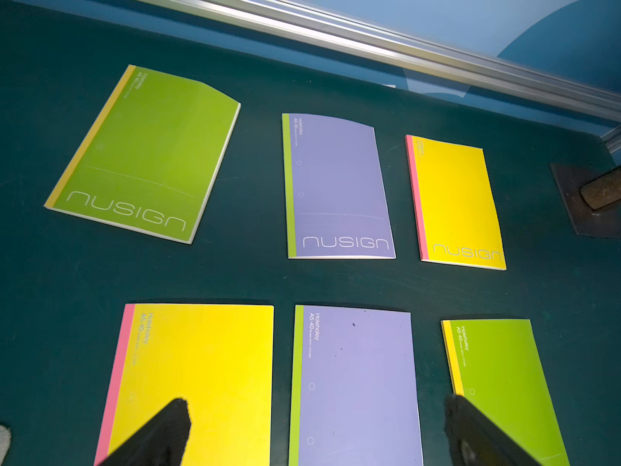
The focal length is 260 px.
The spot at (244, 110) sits 15.2 inches from the camera.
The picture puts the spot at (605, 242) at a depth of 17.5 inches.
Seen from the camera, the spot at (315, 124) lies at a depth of 15.7 inches.
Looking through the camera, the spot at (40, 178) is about 11.7 inches away.
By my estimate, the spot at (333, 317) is 11.8 inches from the camera.
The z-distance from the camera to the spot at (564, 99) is 18.1 inches.
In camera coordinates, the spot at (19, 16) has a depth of 14.4 inches.
